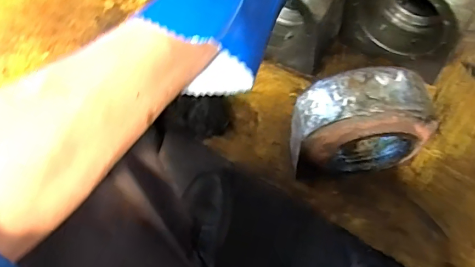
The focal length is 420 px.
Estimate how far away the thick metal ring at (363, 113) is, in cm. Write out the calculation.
Edges: (290, 120), (437, 120)
Physical size ≈ 25.4 cm
Apparent size = 437 - 290 = 147 px
Depth = focal length * physical size / apparent size = 420 * 25.4 / 147 = 72.6 cm
